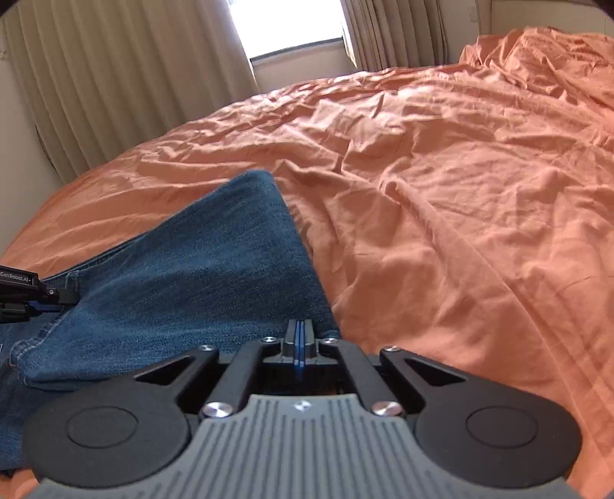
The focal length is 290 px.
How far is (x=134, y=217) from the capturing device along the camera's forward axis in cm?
32.9

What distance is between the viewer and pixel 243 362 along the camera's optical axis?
3.08 inches

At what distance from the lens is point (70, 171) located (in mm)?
1345

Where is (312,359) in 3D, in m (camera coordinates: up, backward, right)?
(-0.036, -0.096, 0.003)

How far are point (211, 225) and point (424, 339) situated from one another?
19.0cm

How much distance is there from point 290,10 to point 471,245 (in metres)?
1.834

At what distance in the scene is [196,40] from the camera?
1.093 meters

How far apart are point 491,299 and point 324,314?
94mm

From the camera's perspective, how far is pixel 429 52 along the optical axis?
1.336m

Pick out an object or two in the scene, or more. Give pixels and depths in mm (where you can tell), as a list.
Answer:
- bright window (288,26)
- wrinkled orange bedsheet (441,199): 220 mm

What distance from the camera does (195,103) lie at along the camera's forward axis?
1.315m

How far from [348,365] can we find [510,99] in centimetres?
54.6

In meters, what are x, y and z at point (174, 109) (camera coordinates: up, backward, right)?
(0.812, -1.312, -0.720)

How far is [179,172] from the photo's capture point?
41.0 centimetres

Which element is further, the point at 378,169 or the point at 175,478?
the point at 378,169

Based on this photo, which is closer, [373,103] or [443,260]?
[443,260]

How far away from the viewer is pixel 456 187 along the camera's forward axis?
0.230 metres

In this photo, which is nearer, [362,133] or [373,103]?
[362,133]
